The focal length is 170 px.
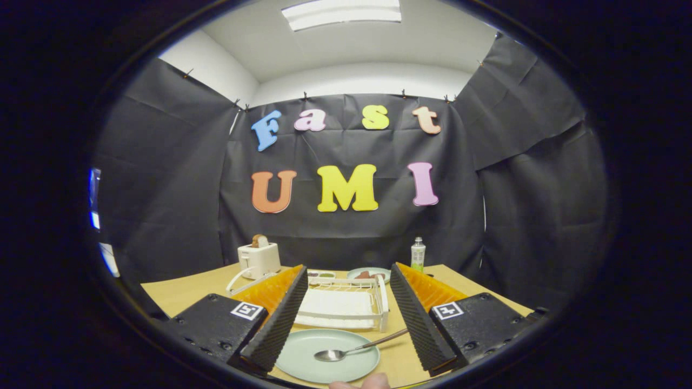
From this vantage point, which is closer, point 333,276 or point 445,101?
point 333,276

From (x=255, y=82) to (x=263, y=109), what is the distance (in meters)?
1.037

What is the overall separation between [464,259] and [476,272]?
0.569 feet

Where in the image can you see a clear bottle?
[418, 254]

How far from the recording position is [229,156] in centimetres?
97.6

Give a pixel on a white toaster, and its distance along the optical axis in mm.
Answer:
(259, 259), 590 mm

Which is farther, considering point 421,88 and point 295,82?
point 295,82

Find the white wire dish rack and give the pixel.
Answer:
(346, 303)

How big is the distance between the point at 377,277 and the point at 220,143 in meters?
1.310

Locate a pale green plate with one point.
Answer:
(323, 367)

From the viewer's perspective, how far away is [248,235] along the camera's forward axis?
93.3 centimetres

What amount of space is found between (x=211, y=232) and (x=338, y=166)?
971 millimetres

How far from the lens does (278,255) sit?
756mm

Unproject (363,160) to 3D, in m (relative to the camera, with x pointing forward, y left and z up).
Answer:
(1.035, -0.073, 0.262)

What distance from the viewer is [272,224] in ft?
3.169

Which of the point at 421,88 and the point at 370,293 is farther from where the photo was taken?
the point at 421,88

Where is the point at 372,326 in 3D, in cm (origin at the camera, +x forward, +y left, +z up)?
(29.6, -5.0, -34.7)

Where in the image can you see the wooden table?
[184,292]

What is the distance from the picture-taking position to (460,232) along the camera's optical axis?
0.905m

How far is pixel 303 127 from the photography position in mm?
1060

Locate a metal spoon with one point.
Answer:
(351,350)

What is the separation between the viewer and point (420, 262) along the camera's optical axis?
0.631m

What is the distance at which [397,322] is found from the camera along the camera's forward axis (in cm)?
30.8
